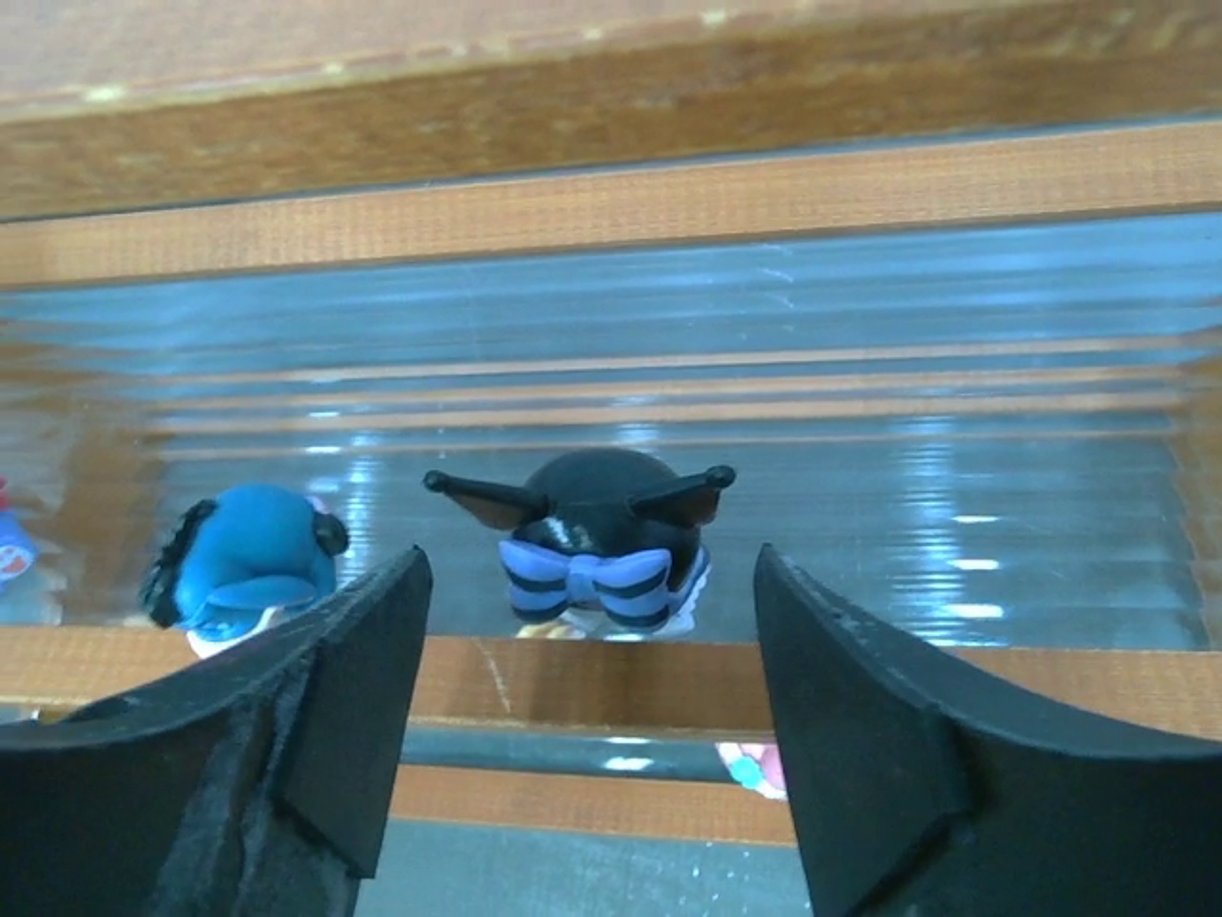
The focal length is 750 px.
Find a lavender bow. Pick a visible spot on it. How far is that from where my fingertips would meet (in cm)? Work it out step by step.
Where the fingertips would meet: pixel (592, 566), depth ≈ 14.9 cm
Lavender bow: pixel (548, 581), depth ≈ 12.6 cm
Forward = object depth - fingertip depth = 12.6 - 14.9 = -2.3 cm
Right of the fingertips ≈ -0.7 cm
Down from the fingertips ≈ 0.0 cm
Straight-line distance = √(forward² + right² + down²) = √((-2.3)² + (-0.7)² + 0.0²) = 2.4 cm
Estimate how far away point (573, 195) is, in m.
0.202
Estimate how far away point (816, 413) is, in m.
0.332
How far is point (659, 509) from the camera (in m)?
0.125
